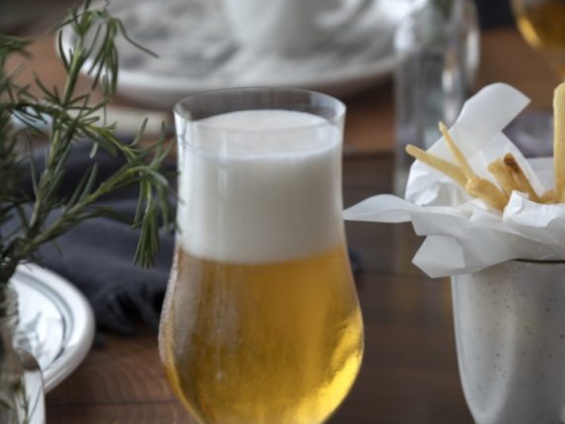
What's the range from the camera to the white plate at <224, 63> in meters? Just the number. 1.57
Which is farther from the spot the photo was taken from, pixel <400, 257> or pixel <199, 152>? pixel <400, 257>
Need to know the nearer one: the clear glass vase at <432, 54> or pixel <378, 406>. pixel <378, 406>
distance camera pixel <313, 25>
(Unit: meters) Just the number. 1.59
